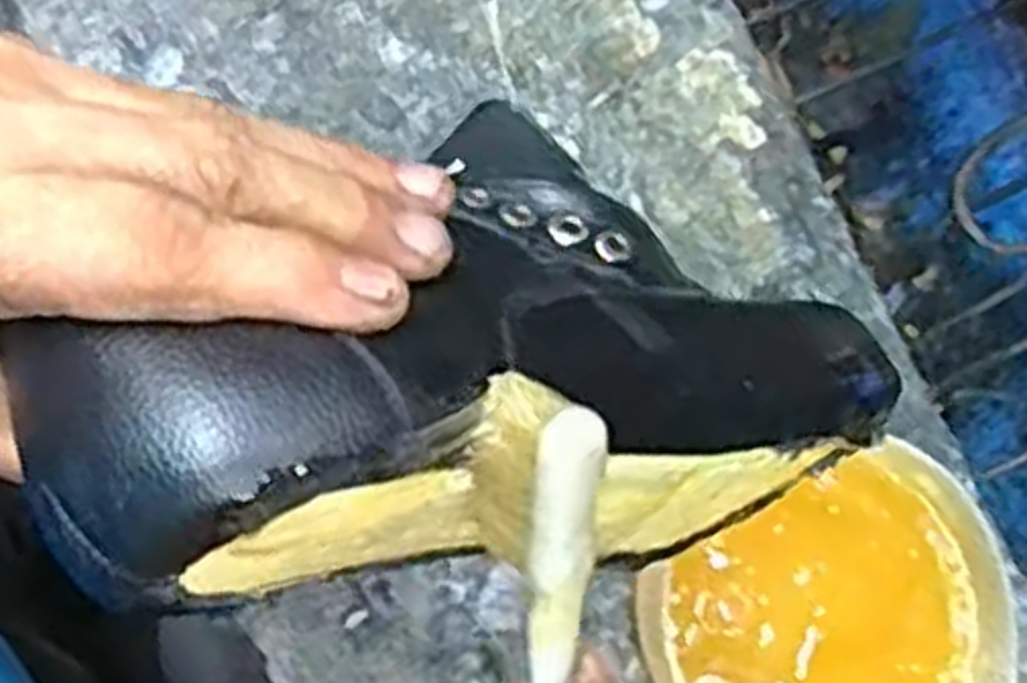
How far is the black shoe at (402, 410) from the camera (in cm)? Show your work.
Opposite edges: (112, 607), (785, 300)
True size parallel to the image plane ~ 18.2 cm
Apparent size = sqrt((785 - 112)**2 + (607 - 300)**2) = 740 px
Focal length ~ 1360 px
Depth = focal length * true size / apparent size = 1360 * 18.2 / 740 = 33.4 cm
